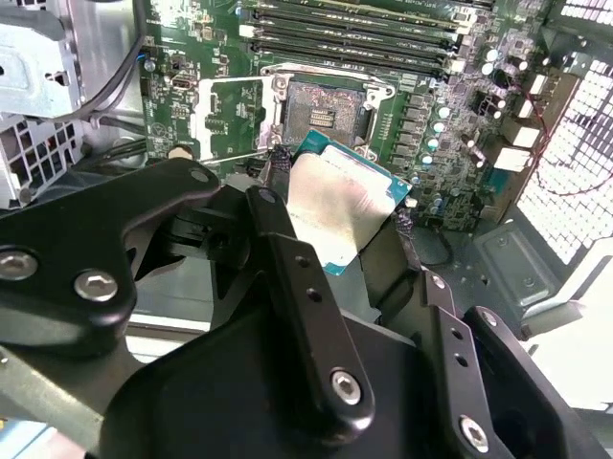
Is the cpu located at [335, 205] nearer the camera than point [372, 383], or is it the reverse? Reply in plain English.
=> In this photo, of the cpu located at [335, 205] and point [372, 383], the one closer to the camera is point [372, 383].
depth from camera for the cover located at [276, 112]
Reply in plain English.
=> In camera coordinates, the cover located at [276, 112] has a depth of 29.5cm.
Point [457, 276] — depth? Reply in plain English.
=> The camera sees point [457, 276] at a depth of 31.0cm.
Point [208, 321] vs point [375, 37], which is nearer the lens? Reply in plain English.
=> Between point [208, 321] and point [375, 37], the one more in the foreground is point [208, 321].
Guess how far point [129, 31] is from the lens. Reply in plain English.
=> Point [129, 31] appears at a camera distance of 28.3cm.
please estimate depth for point [601, 123]
Reply in plain English.
=> The picture puts point [601, 123] at a depth of 23.0cm.
From where this photo was taken, how far away is point [63, 159]? Reply in plain English.
=> From the lens, point [63, 159] is about 31.1cm away.
If you measured straight from point [372, 383] to the cpu located at [335, 205] with a ruler, what would you get? Reply in plain English.
=> The distance of point [372, 383] from the cpu located at [335, 205] is about 8.3cm.
